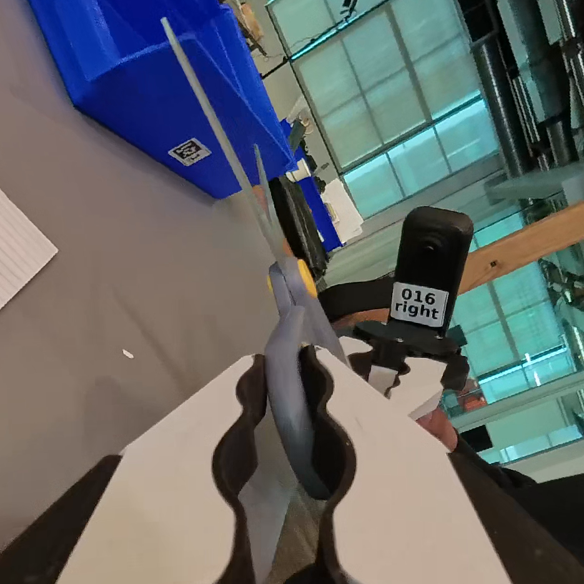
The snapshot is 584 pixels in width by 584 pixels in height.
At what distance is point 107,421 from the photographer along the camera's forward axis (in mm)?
257

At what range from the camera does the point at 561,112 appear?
5166 mm

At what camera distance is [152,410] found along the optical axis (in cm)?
29.9

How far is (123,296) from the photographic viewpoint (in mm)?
338

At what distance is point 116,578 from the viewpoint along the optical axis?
0.06 m

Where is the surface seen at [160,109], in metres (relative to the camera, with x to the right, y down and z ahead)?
(-0.105, -0.132, 0.443)

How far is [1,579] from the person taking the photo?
0.06 meters

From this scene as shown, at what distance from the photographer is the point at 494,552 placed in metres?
0.07

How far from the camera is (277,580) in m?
0.49

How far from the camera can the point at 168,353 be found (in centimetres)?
35.5
